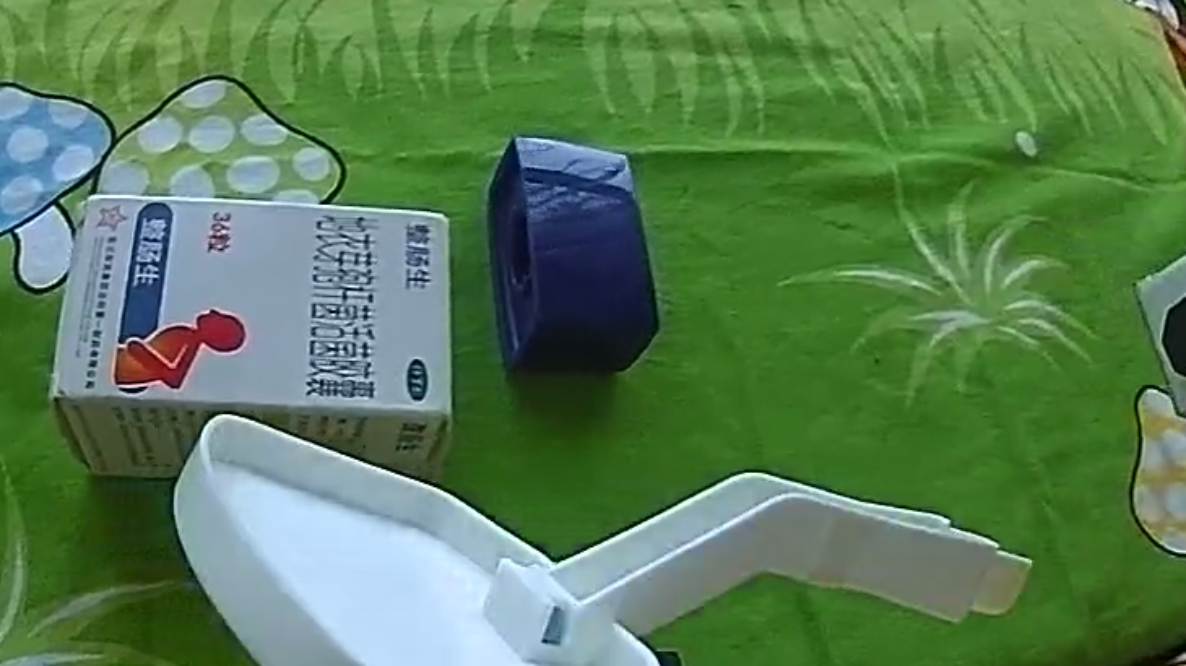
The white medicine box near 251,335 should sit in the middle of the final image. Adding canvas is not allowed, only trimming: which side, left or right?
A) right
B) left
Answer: A)
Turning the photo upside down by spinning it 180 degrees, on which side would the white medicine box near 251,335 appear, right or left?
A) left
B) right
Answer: B)
